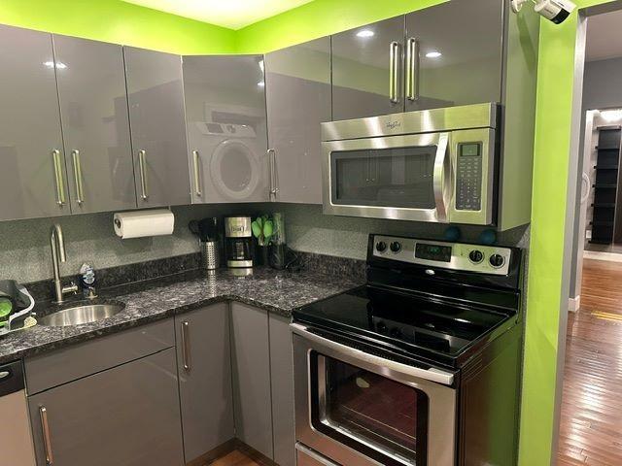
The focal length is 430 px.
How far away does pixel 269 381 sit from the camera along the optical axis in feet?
6.85

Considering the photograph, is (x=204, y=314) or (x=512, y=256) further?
(x=204, y=314)

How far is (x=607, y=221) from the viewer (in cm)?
732

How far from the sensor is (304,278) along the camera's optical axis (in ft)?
7.97

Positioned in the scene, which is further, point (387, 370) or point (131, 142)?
point (131, 142)

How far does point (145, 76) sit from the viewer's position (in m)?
2.06

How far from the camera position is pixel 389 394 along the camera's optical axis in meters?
1.58

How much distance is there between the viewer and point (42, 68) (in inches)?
69.1

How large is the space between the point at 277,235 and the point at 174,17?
139 centimetres

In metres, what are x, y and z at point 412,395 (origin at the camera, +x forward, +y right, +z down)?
(1.50, 0.35, 0.57)

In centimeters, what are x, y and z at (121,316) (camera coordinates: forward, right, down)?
(187, -82, 36)

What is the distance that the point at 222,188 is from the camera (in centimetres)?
230

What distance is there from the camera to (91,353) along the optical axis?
174 centimetres

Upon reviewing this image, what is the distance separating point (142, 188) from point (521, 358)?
190 cm

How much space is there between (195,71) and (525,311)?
1916mm

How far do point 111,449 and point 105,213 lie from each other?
116cm

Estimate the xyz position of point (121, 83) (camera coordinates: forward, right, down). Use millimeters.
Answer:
(1987, -872, -692)

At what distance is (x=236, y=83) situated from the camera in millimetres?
2264

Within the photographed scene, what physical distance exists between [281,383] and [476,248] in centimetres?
108

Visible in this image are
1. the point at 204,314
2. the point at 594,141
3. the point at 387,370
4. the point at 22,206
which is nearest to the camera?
the point at 387,370

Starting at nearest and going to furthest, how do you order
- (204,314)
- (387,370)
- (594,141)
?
(387,370)
(204,314)
(594,141)

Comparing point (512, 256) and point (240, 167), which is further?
point (240, 167)

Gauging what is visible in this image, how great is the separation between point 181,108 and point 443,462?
6.29 feet
